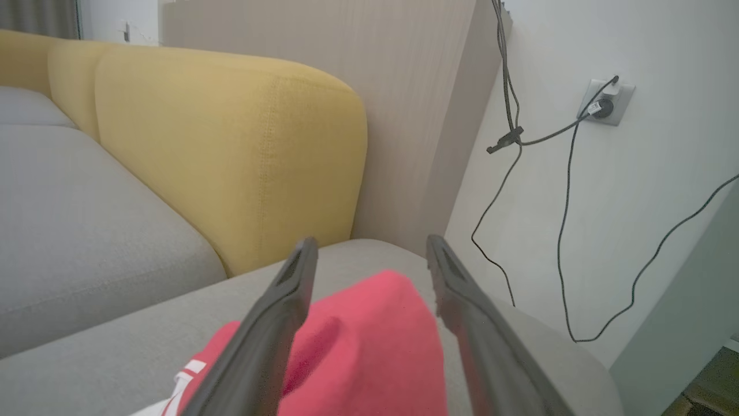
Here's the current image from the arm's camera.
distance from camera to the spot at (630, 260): 64 centimeters
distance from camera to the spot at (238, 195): 52 centimeters
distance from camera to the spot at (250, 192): 51 centimeters
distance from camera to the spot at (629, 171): 61 centimeters
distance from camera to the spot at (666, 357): 56 centimeters
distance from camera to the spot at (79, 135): 94 centimeters
